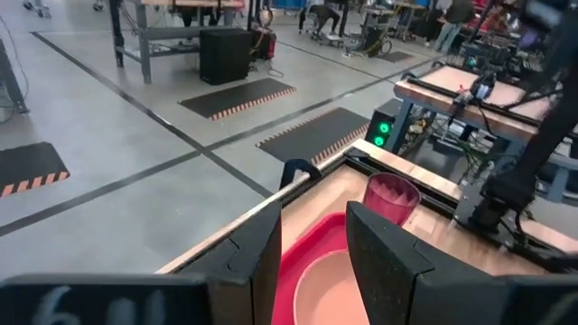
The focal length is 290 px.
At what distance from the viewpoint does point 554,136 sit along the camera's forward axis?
0.520m

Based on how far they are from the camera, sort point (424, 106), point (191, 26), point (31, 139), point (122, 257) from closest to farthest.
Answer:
point (122, 257) → point (424, 106) → point (31, 139) → point (191, 26)

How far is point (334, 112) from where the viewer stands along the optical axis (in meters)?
3.277

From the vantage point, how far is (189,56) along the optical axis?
3.925 m

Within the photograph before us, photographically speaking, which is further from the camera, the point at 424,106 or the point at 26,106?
the point at 26,106

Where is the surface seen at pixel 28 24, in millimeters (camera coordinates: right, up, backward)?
(-3520, 1880, -3891)

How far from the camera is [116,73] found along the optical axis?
10.246 feet

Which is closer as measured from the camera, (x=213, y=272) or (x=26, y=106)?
(x=213, y=272)

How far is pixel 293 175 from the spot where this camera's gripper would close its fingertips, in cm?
63.3

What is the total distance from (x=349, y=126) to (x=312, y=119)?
390mm

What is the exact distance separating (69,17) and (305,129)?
449.7 centimetres

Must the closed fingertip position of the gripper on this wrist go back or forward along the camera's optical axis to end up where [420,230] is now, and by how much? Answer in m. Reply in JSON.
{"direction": "forward", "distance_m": 0.549}

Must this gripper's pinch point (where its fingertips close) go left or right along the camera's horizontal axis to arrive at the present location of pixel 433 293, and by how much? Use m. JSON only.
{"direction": "right", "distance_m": 0.016}

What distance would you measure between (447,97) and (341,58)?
13.079 feet

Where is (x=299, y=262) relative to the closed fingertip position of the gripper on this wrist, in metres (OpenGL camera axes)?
(0.005, -0.157, -0.418)

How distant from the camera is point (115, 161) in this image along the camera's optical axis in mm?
1955

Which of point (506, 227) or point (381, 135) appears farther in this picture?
point (381, 135)

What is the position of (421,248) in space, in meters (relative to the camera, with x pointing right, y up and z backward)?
(0.031, -0.020, -0.069)

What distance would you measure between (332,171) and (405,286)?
0.732 meters

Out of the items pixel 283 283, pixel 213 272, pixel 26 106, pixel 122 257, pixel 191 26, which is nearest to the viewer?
pixel 213 272

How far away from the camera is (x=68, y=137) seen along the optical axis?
2.081 meters

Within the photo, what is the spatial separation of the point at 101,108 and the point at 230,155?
126.6 cm

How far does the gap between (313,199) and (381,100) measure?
11.464 ft

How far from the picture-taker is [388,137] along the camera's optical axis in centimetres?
208.1

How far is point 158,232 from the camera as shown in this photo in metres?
1.543

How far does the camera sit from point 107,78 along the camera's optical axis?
3.002 metres

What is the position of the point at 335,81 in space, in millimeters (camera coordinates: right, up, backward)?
(640, 1195, -4196)
